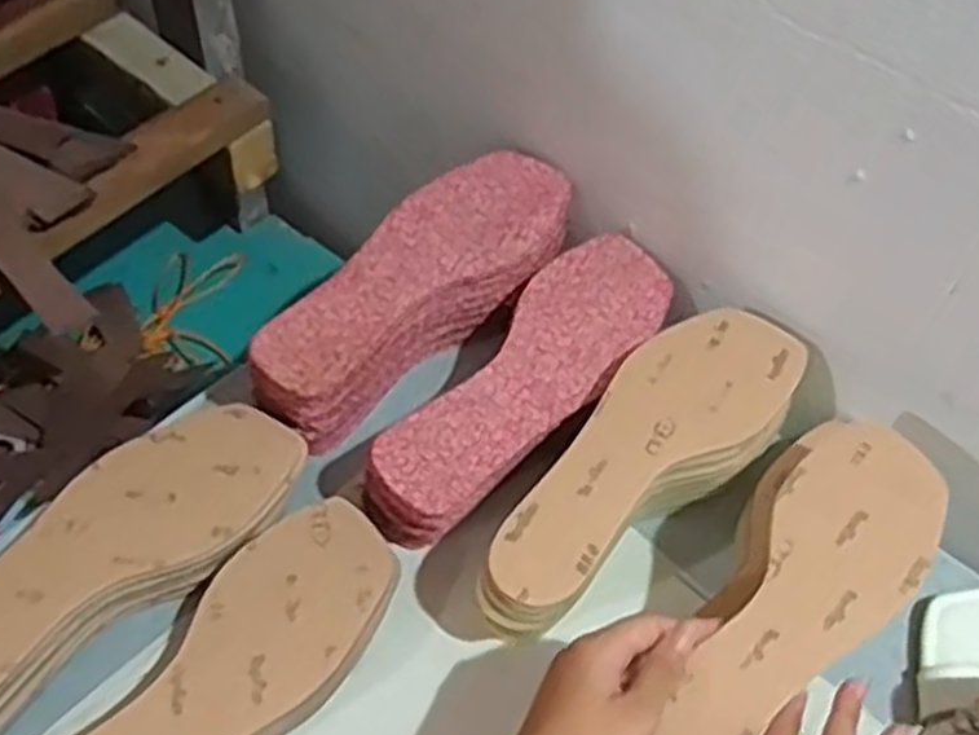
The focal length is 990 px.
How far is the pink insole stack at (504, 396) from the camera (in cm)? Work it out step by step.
Edges: (647, 254), (380, 527)
True size ≈ 24.3 cm
Apparent size = √((647 − 380)² + (527 − 254)²) = 382 px
Depth = focal length × true size / apparent size = 990 × 24.3 / 382 = 63.0 cm
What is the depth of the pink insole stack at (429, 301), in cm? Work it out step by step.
Edges: (274, 413), (551, 165)
True size ≈ 24.6 cm
Apparent size = √((551 − 274)² + (413 − 165)²) = 372 px
Depth = focal length × true size / apparent size = 990 × 24.6 / 372 = 65.5 cm
